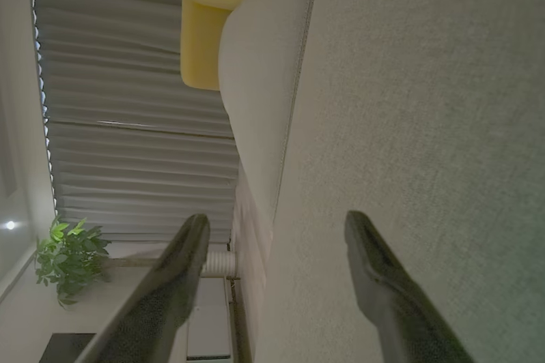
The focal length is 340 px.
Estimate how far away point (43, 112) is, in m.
3.403
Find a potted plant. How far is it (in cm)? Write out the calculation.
Pixel: (70, 252)
Edges: (44, 285), (99, 227)
Span in the image = √((99 − 44)² + (285 − 227)²) = 80 px
Actual span ≈ 79.2 cm
Distance = focal length × actual span ÷ span in the image = 340 × 79.2 ÷ 80 = 336.6 cm
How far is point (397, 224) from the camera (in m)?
0.170
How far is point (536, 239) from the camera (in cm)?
10.7
